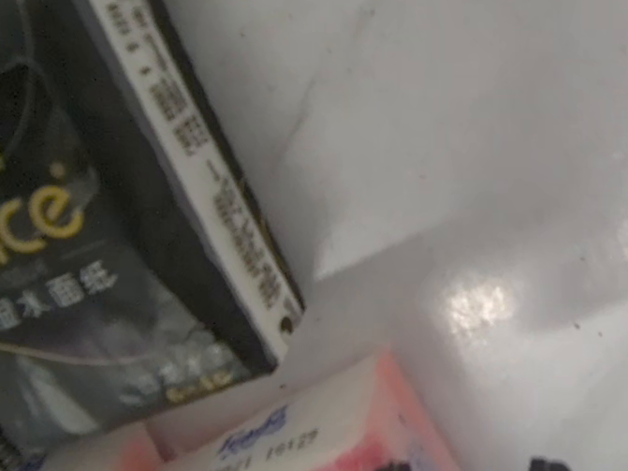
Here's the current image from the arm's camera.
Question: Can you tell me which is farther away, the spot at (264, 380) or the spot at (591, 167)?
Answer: the spot at (264, 380)

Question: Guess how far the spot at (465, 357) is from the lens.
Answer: about 117 mm

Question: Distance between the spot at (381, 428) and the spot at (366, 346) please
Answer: about 19 mm

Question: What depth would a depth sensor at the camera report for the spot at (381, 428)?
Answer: about 106 mm

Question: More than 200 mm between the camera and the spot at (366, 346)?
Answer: no

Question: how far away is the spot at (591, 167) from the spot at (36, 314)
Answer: about 85 mm

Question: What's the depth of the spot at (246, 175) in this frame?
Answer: about 113 mm

